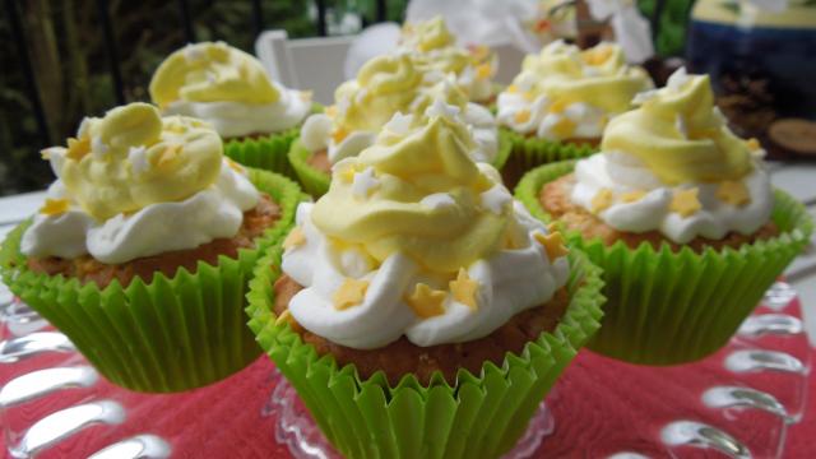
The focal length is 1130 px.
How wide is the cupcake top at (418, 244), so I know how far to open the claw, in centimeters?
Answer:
Around 5.4 centimeters
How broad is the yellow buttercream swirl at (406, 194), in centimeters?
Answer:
Around 3.6 centimeters
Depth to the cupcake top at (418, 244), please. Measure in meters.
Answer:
Around 0.220 meters
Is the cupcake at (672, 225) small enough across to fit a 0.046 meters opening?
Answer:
No
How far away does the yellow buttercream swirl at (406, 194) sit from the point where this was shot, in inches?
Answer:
Around 8.8 inches
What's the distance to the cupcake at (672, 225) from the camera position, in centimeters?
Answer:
Around 26.6 centimeters
